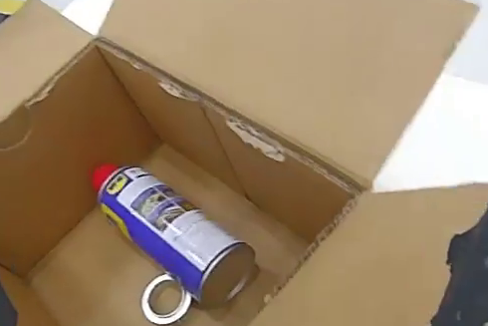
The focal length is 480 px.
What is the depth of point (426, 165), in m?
0.459
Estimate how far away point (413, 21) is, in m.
0.278
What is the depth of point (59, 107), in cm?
44.9
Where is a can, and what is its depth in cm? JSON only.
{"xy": [206, 260], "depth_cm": 38.4}
